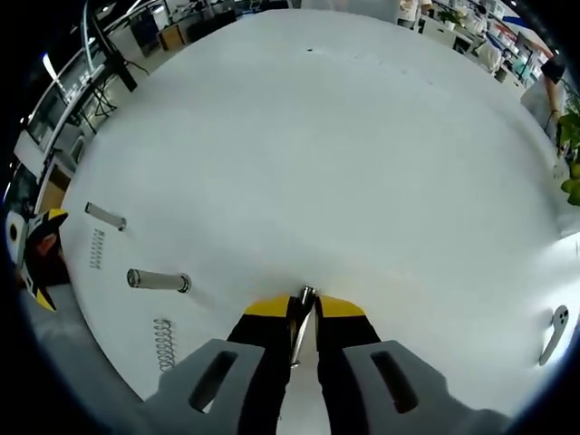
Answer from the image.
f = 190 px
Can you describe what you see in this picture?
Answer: My gripper's yellow-tipped fingers hold a slim metal part over a white table, with two metal cylinders and two springs on the left, another gripper at the left edge, and a busy indoor workspace in the background.
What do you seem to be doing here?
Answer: I seem to be handling small metal parts, perhaps to assemble them with the springs and cylinders on the table.
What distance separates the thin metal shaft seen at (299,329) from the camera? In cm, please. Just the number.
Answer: 11.4
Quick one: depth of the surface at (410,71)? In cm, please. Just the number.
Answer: 22.4
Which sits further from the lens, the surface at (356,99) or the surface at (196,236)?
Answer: surface at (356,99)
